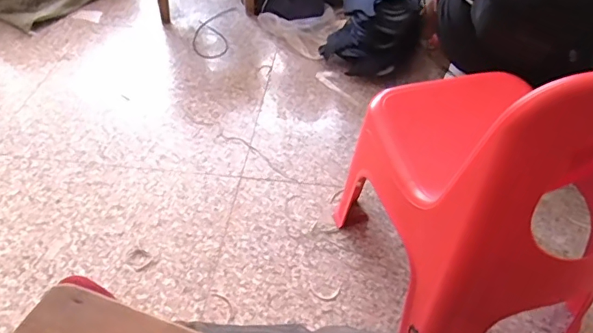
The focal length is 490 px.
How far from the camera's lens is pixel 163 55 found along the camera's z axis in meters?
1.507

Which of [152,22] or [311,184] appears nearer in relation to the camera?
[311,184]

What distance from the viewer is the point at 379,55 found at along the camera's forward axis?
141.9cm

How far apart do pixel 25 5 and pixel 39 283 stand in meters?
1.018

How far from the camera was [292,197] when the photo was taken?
1.089 meters

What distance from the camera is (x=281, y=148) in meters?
1.204

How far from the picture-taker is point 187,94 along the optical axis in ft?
4.445

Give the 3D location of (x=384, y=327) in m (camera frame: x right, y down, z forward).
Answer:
(0.158, 0.288, 0.873)

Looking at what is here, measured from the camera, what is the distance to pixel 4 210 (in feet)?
3.480

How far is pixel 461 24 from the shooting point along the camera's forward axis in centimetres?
97.2

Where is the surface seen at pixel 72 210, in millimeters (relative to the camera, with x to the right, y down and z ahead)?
(-468, 92, 1064)

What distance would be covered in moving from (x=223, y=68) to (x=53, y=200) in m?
0.605

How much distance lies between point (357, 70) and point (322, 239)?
64.3cm

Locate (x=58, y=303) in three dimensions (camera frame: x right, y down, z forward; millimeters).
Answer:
(-213, 123, 457)

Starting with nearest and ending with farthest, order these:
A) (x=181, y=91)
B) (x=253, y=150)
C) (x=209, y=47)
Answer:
(x=253, y=150) < (x=181, y=91) < (x=209, y=47)

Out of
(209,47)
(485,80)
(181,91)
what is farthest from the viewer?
(209,47)

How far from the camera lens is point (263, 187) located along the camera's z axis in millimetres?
1113

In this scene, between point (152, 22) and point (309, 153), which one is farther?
point (152, 22)

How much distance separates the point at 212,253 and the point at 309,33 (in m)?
0.866

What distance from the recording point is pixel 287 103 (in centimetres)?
134.1

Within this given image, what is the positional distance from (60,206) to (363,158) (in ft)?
2.174

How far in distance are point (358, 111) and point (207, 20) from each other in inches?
27.62

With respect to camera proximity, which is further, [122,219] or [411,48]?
[411,48]
